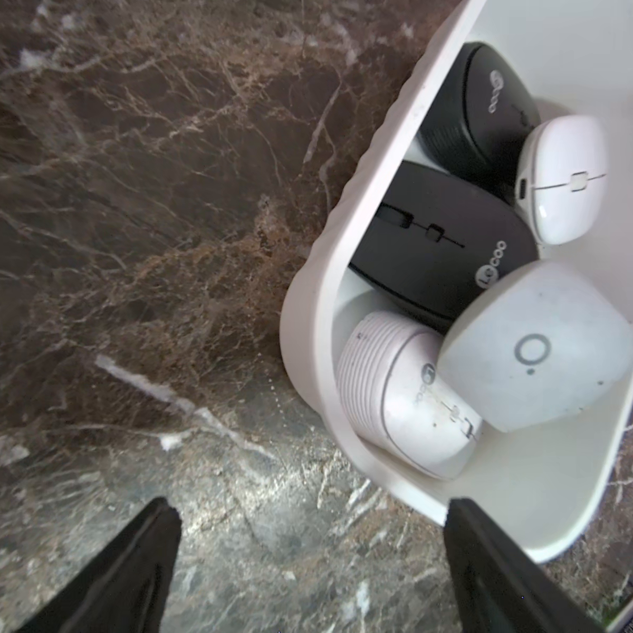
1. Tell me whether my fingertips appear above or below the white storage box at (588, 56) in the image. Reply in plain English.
The fingertips appear below the white storage box at (588, 56) in the image.
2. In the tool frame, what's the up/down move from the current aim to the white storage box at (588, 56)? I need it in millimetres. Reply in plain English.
Go 118 mm up.
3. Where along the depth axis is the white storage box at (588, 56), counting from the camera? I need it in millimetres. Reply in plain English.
184 mm from the camera.
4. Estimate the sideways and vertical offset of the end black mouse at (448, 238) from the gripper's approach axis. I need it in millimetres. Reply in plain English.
Move the gripper 59 mm right and 47 mm up.
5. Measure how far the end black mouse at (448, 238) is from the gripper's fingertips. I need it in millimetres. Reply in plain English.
I estimate 116 mm.
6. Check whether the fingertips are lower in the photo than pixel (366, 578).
No.
